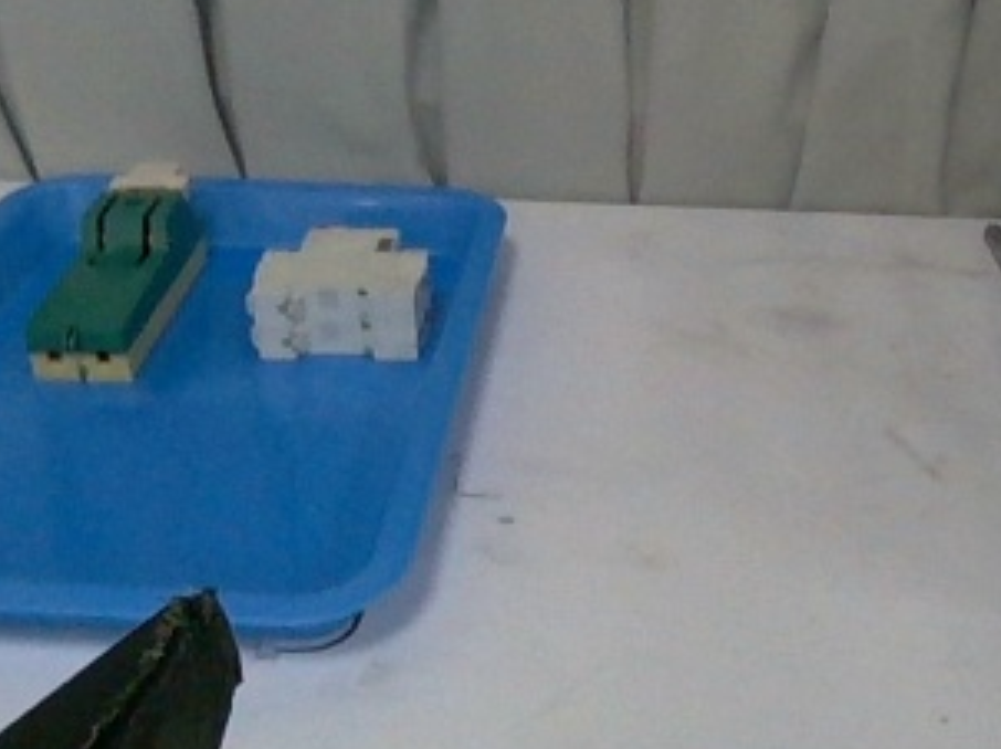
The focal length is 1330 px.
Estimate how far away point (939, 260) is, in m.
0.703
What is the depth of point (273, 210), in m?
0.705
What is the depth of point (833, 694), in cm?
44.5
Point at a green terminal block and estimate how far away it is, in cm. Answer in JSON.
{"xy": [111, 309], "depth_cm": 59.5}
